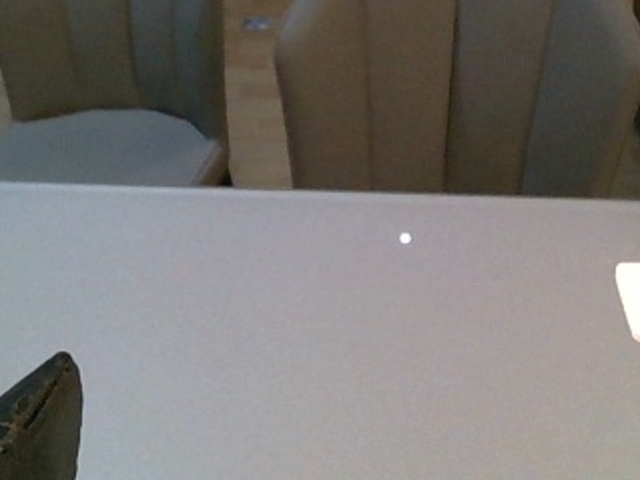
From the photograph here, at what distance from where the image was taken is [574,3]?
3.054ft

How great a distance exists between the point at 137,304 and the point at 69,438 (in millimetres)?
596

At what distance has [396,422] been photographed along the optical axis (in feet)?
1.854

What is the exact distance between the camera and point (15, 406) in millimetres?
88

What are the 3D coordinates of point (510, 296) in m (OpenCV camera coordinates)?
(0.162, 0.047, 0.677)

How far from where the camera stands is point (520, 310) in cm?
65.9

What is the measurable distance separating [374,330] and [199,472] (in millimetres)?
185

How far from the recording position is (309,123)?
3.199 feet

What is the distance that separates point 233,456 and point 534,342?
25.1 cm

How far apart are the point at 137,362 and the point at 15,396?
0.548 metres

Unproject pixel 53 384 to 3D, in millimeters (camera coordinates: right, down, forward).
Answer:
(-31, 17, 93)

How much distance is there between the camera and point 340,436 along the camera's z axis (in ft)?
1.825

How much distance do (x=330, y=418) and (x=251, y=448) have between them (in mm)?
59

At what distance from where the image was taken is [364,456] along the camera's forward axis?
541 mm

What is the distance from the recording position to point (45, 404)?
90mm

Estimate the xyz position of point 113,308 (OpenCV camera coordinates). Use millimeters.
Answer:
(-172, 57, 676)

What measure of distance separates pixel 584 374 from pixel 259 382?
9.60 inches

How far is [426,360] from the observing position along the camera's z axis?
2.021 feet
